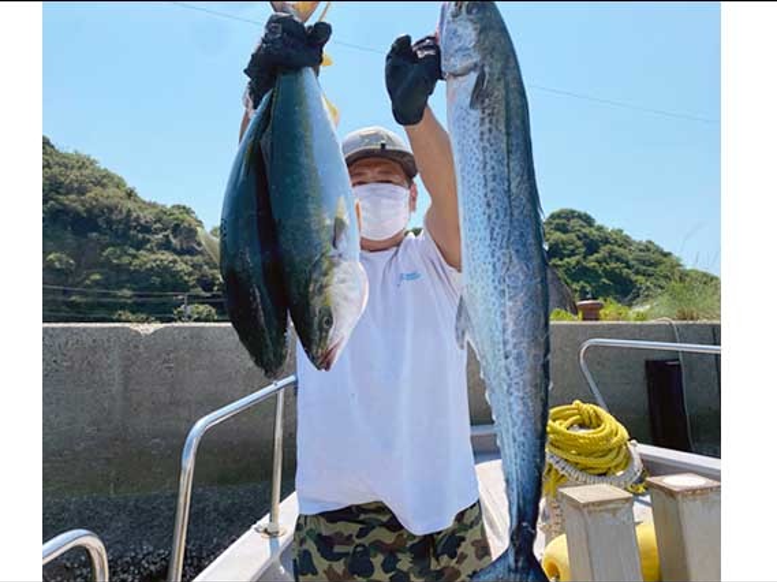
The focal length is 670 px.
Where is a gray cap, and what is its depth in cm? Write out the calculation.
Pixel: (378, 148)
Opposite edges: (343, 138), (414, 159)
Apparent size = √((414 − 343)² + (159 − 138)²) = 74 px
Real size ≈ 17.6 cm
Depth = focal length × real size ÷ apparent size = 670 × 17.6 ÷ 74 = 159.4 cm
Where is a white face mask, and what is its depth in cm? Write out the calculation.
Pixel: (381, 209)
Opposite edges: (380, 183), (384, 239)
Apparent size = √((384 − 380)² + (239 − 183)²) = 56 px
Real size ≈ 13.5 cm
Depth = focal length × real size ÷ apparent size = 670 × 13.5 ÷ 56 = 161.5 cm
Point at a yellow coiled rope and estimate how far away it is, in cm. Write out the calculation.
Pixel: (589, 450)
Opposite edges: (546, 426), (642, 478)
Apparent size = √((642 − 546)² + (478 − 426)²) = 109 px
Real size ≈ 35.9 cm
Depth = focal length × real size ÷ apparent size = 670 × 35.9 ÷ 109 = 220.7 cm
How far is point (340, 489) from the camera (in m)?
1.548
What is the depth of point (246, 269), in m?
1.284
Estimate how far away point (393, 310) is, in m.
1.565
